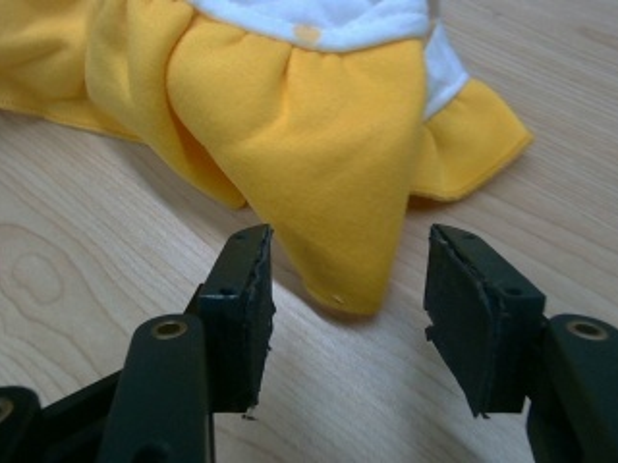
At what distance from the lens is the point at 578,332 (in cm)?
6.6

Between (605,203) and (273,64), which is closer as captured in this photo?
(273,64)

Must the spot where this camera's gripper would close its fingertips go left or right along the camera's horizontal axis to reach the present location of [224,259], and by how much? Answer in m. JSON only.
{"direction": "left", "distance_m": 0.027}

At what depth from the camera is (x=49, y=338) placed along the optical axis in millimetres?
129

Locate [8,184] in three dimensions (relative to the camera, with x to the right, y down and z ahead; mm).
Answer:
(-117, -19, 164)

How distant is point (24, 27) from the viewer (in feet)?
0.484

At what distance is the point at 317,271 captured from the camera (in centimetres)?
11.0

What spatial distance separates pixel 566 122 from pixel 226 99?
0.127 meters

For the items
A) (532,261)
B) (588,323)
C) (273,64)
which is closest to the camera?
(588,323)

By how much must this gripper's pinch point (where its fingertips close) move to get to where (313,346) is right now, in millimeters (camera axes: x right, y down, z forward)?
(-9, 25, 8)

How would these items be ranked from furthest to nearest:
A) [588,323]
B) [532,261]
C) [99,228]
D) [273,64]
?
[99,228] > [532,261] > [273,64] > [588,323]

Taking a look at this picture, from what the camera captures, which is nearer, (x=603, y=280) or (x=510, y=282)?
(x=510, y=282)

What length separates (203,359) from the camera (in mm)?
61

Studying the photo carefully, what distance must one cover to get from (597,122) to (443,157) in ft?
0.211

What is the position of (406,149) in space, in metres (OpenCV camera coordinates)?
(0.024, -0.020, 0.104)

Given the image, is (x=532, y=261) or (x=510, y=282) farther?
(x=532, y=261)

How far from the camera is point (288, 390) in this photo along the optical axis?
0.377 feet

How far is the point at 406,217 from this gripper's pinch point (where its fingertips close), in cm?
3.8

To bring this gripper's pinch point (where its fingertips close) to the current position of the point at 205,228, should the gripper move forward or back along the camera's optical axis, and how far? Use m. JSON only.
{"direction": "forward", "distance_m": 0.033}

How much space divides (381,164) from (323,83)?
0.025m

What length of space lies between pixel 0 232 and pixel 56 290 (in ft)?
0.123

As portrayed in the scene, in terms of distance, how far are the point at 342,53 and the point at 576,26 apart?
0.139 m

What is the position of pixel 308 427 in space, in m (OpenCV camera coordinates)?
(0.000, 0.052, 0.110)

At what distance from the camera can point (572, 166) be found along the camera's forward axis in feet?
0.473

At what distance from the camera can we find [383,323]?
0.401 ft

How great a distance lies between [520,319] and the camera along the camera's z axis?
0.069 m

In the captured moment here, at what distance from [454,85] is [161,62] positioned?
101mm
